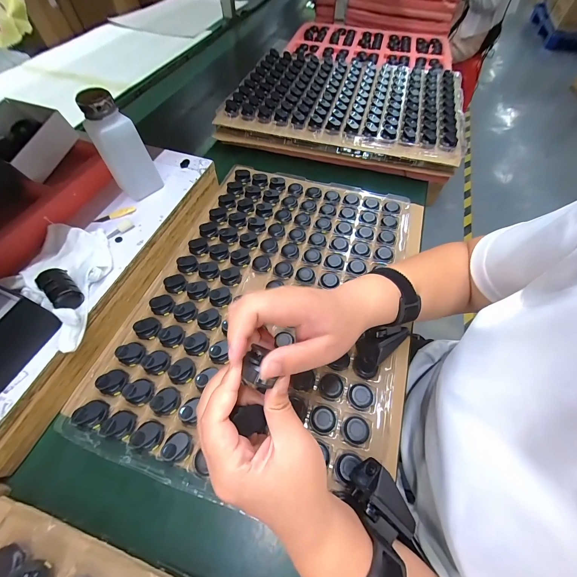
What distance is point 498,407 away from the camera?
214mm

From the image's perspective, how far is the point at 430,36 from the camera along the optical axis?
86.0cm

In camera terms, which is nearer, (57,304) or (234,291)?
(57,304)

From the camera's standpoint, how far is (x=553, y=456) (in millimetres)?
176

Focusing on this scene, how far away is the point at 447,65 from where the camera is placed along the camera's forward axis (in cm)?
75.1

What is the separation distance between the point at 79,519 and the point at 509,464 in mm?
392

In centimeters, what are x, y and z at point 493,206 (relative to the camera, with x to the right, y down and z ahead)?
(116.1, -46.3, 151.3)

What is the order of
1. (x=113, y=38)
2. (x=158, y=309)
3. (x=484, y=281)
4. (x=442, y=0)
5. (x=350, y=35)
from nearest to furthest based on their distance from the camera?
1. (x=484, y=281)
2. (x=158, y=309)
3. (x=442, y=0)
4. (x=350, y=35)
5. (x=113, y=38)

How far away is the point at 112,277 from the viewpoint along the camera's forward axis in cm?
34.3

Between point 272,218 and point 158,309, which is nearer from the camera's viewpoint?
point 158,309

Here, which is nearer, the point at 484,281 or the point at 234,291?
the point at 484,281

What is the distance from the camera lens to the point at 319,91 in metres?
0.621

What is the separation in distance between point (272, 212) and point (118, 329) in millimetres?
306

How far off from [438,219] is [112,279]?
1.607 metres

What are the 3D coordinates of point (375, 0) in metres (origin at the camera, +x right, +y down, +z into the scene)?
(0.266, -0.879, 0.814)

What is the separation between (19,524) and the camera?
0.246m

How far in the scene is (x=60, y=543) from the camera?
23.9 centimetres

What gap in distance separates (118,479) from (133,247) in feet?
0.905

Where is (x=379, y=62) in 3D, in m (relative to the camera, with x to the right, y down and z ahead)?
(0.275, -0.680, 0.805)

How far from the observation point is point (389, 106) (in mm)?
575

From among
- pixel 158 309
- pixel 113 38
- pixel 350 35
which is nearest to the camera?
pixel 158 309

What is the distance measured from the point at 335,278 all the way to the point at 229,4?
4.129 feet

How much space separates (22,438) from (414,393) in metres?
0.476
